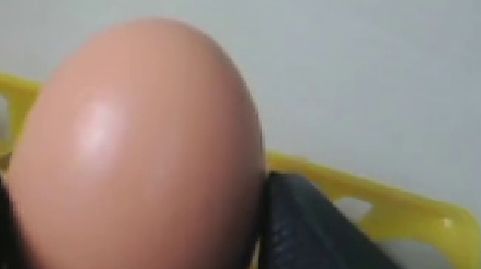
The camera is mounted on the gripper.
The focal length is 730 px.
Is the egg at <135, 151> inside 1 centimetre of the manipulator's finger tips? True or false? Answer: False.
